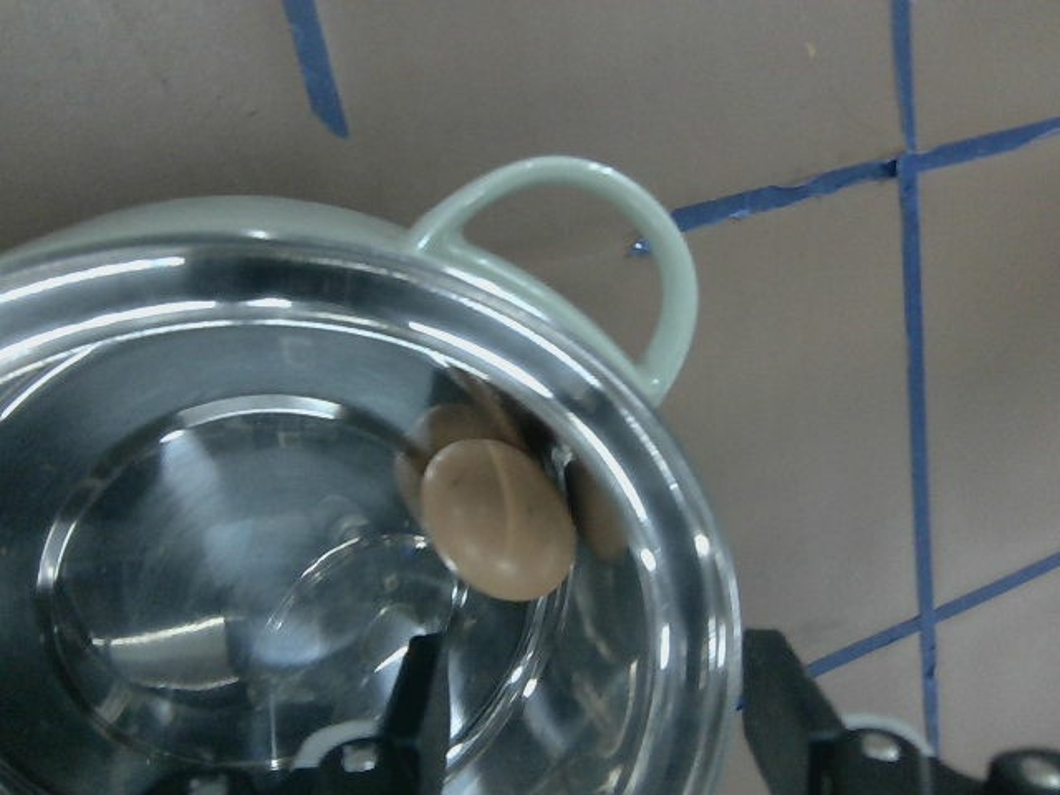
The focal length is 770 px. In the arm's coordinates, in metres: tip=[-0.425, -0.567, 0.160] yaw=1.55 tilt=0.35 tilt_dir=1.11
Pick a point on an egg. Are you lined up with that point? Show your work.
Egg: pixel (499, 522)
Where the gripper would land: (482, 513)
Gap right in the picture ≈ 0.005 m
Gap up in the picture ≈ -0.003 m
Picture right, in the arm's axes = (cos(yaw), sin(yaw)) = (cos(1.55), sin(1.55)) = (0.021, 1.000)
Picture up, in the arm's axes = (-sin(yaw), cos(yaw)) = (-1.000, 0.021)
Move = gap right * picture right + gap up * picture up = 0.005 * (0.021, 1.000) + (-0.003) * (-1.000, 0.021) = (0.003, 0.005) m
Goal = tip + move = (-0.425, -0.567) + (0.003, 0.005) = (-0.422, -0.562) m
Length of the move = sqrt(0.003^2 + 0.005^2) = 0.006 m
Lined up (within 0.02 m)? 0.006 < 0.02, so yes
